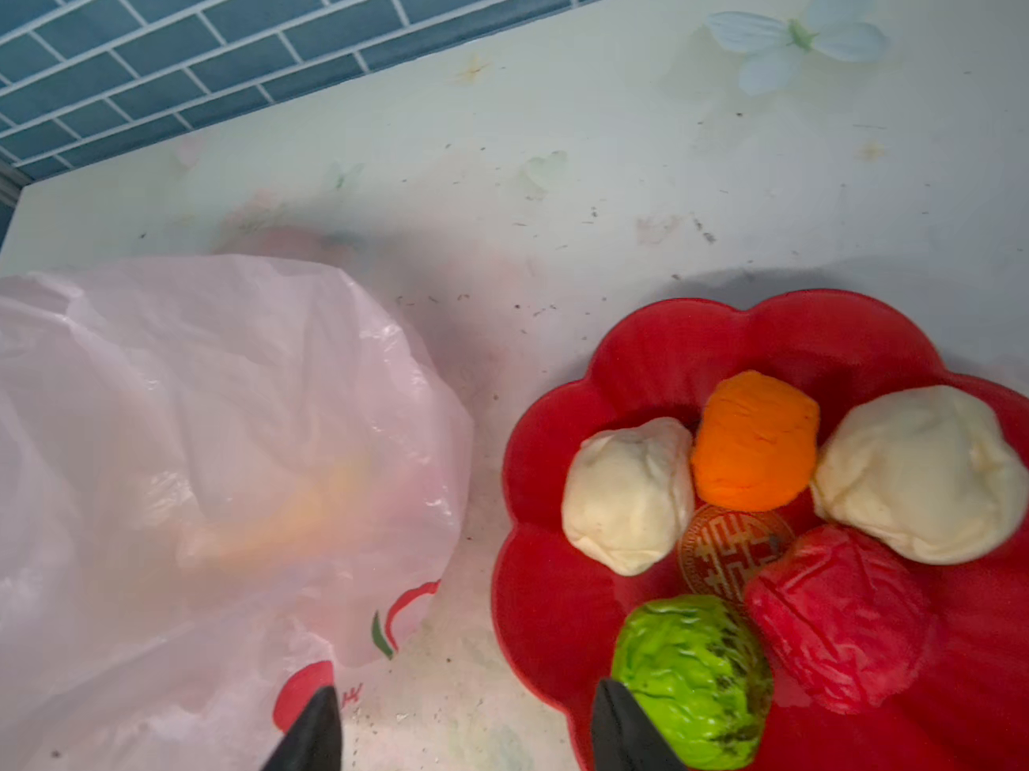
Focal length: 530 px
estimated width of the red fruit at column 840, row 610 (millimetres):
64
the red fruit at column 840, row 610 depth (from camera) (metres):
0.22
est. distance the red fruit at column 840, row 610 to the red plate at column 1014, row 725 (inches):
3
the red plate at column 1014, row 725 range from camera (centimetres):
21
